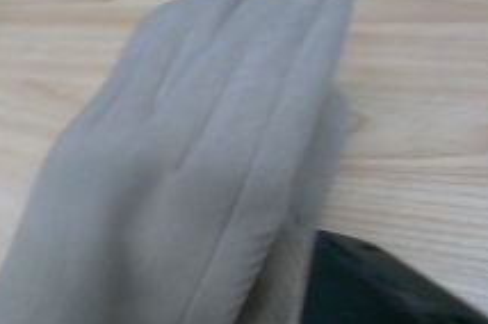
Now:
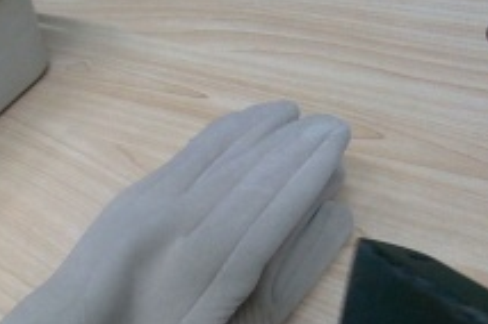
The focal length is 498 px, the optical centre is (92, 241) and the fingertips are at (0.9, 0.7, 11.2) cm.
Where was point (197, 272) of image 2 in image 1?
[206, 213]
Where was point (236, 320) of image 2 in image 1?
[262, 260]
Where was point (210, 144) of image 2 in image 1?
[159, 44]
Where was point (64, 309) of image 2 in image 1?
[44, 311]
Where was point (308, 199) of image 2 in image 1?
[326, 82]
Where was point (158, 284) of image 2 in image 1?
[158, 242]
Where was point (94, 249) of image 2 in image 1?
[54, 217]
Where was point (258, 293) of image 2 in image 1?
[286, 218]
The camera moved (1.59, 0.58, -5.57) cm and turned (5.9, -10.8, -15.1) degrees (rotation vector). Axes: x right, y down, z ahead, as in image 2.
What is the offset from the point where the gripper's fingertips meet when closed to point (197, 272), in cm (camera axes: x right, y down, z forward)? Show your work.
Same point in image 1: (206, 213)
Lens distortion: small
With the camera's turn undone = (206, 213) rotated by (-5.9, 10.8, 15.1) degrees = (307, 309)
Shift in x = 307 - 197 = 110 px
Pixels from centre = 307 - 92 = 215 px
Depth = (focal length * move right - pixels from centre * move ahead) / shift = (498 * 1.59 - 215 * (-5.57)) / 110 = (791.82 - (-1197.55)) / 110 = 1989.37 / 110 = 18.1 cm
Right of the camera = (x - centre x) * depth / focal length = (197 - 92) * 18.1 / 498 = 3.8 cm
Down from the camera = (y - centre y) * depth / focal length = (272 - 241) * 18.1 / 498 = 1.1 cm
Offset = (right, down, depth) - fingertips = (3.8, 1.1, 18.1) - (0.9, 0.7, 11.2) = (2.9, 0.4, 6.9) cm
Between the fingers? no
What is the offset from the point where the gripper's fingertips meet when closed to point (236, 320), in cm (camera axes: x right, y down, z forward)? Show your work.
Same point in image 1: (262, 260)
Lens distortion: small
With the camera's turn undone = (262, 260) rotated by (-5.9, 10.8, 15.1) degrees = (358, 377)
Shift in x = 358 - 236 = 122 px
Pixels from centre = 358 - 92 = 266 px
Depth = (focal length * move right - pixels from centre * move ahead) / shift = (498 * 1.59 - 266 * (-5.57)) / 122 = (791.82 - (-1481.62)) / 122 = 2273.44 / 122 = 18.6 cm
Right of the camera = (x - centre x) * depth / focal length = (236 - 92) * 18.6 / 498 = 5.4 cm
Down from the camera = (y - centre y) * depth / focal length = (320 - 241) * 18.6 / 498 = 3.0 cm
Offset = (right, down, depth) - fingertips = (5.4, 3.0, 18.6) - (0.9, 0.7, 11.2) = (4.5, 2.3, 7.4) cm
Between the fingers? no
